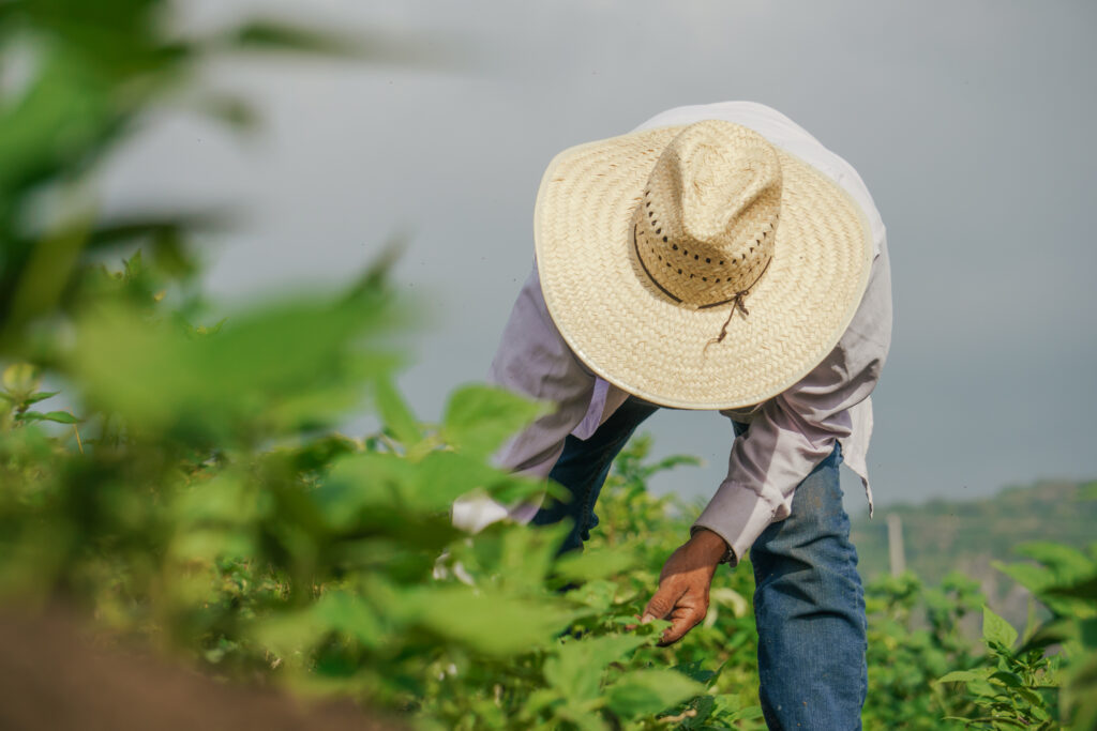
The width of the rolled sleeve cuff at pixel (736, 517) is 0.12 meters.
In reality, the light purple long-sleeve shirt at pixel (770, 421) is 0.54 meters wide.
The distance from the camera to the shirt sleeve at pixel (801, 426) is 1.95 meters.
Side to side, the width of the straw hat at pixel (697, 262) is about 0.40 meters.
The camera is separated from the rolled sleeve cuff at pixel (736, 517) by 1.89 meters.
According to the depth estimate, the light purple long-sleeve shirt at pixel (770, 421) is 1.93 meters from the camera.
